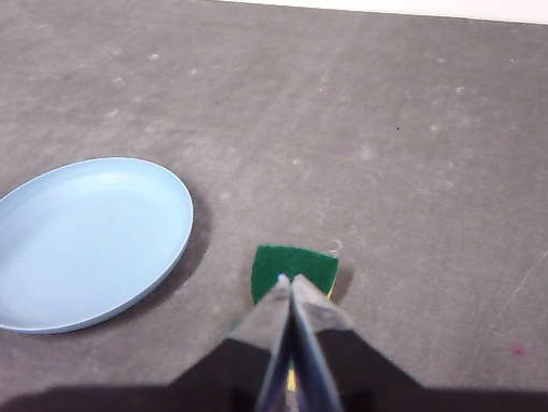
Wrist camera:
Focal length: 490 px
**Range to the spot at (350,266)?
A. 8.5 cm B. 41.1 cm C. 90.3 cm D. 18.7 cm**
B

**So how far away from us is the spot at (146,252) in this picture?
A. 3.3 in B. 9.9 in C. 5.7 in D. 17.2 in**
D

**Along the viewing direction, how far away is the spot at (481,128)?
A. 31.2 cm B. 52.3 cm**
B

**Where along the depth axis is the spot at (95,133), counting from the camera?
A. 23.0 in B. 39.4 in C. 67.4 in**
A

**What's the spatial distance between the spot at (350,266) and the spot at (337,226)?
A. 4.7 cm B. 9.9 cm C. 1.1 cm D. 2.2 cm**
A

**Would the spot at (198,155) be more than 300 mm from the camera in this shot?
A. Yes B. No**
A

